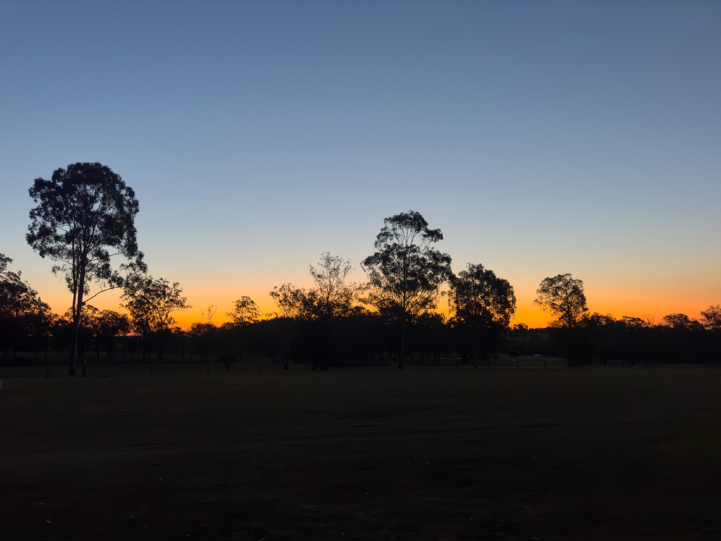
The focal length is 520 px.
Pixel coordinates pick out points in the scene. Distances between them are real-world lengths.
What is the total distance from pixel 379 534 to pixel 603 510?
2.61 m

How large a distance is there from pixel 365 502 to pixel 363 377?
3548cm

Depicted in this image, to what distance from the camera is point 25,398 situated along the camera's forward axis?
20.8 metres

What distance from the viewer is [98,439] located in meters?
10.5

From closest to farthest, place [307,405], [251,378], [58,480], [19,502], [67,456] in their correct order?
1. [19,502]
2. [58,480]
3. [67,456]
4. [307,405]
5. [251,378]

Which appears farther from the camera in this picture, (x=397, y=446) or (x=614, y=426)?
(x=614, y=426)

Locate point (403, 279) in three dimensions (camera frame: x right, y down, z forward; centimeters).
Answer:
(563, 114, 6769)

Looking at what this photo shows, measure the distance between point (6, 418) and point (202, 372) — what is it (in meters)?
42.1

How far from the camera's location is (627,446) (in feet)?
31.6

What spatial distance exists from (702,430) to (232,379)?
31795mm

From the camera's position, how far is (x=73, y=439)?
1049 centimetres

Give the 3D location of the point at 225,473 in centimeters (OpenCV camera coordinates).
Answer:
(-192, 289, 740)

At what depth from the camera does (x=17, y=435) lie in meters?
11.0

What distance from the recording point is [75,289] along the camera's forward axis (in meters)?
43.8

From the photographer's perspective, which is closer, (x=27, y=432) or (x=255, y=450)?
(x=255, y=450)

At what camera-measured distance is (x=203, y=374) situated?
4938cm

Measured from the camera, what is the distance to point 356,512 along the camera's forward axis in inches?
220

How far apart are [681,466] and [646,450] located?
1371 millimetres

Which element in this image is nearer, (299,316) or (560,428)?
(560,428)

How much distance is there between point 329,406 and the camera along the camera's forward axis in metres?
17.2

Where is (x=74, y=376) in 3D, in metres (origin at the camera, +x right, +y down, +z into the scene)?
(-23.41, 8.67, 42.59)

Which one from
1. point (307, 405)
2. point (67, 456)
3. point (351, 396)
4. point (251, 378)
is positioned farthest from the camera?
point (251, 378)

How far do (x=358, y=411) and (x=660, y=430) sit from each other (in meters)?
7.81
